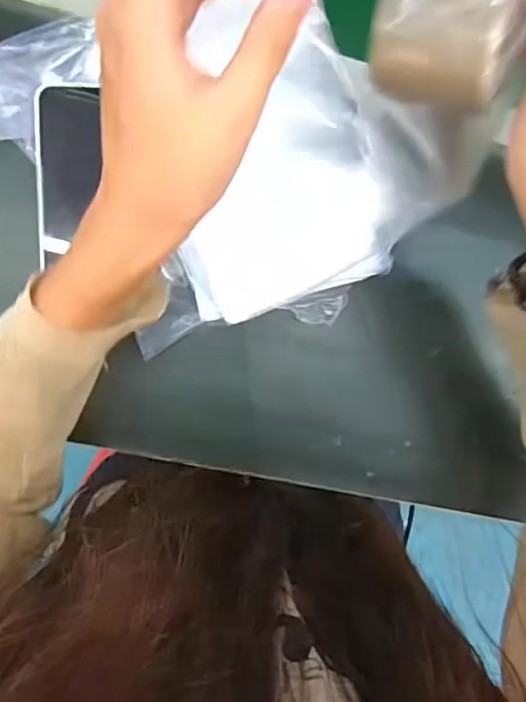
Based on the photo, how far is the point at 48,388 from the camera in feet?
0.911

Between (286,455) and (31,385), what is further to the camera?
(286,455)

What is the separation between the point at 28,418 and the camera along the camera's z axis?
291 mm

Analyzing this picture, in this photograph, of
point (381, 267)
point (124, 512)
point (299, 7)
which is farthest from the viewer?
point (381, 267)

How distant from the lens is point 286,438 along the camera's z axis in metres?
0.428

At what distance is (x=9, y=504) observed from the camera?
317 millimetres

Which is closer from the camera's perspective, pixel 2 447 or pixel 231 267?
pixel 2 447

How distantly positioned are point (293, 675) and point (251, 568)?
5.4 cm

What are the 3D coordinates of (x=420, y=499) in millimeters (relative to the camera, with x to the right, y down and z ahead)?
(129, 121, 438)

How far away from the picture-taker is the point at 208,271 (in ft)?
1.346

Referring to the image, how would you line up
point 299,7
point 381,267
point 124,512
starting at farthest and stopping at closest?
point 381,267, point 124,512, point 299,7

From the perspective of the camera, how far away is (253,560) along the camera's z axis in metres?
0.301

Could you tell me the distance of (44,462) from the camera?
32.4cm

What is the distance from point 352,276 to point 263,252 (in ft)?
0.238

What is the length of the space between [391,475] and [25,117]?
0.384m

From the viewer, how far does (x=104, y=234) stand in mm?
235

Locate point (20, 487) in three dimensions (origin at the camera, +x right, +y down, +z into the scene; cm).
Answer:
(-13.4, 7.5, 31.7)

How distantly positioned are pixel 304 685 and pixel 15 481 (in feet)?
0.607

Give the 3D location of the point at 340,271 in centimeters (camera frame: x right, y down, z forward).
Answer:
(6.1, -6.3, 41.7)

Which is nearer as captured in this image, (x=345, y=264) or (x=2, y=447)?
(x=2, y=447)

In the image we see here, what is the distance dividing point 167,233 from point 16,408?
0.126 meters

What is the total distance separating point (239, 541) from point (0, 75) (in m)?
0.347

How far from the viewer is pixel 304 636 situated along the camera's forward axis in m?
0.285
